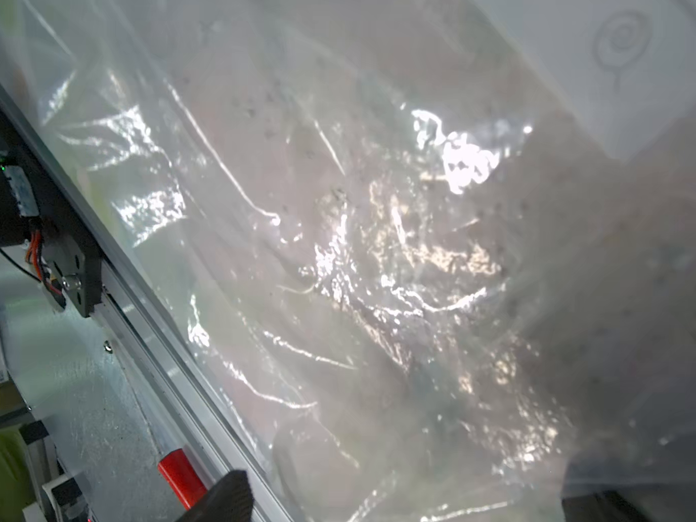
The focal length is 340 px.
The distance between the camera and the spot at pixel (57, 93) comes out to 0.251 m.
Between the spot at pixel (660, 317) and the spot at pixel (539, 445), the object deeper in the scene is the spot at pixel (539, 445).
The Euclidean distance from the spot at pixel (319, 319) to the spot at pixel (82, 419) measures 0.441 m.
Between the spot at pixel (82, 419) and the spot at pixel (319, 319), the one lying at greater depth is the spot at pixel (82, 419).
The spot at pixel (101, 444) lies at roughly 0.409 m from the camera.
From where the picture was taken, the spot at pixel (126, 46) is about 0.185 m away.
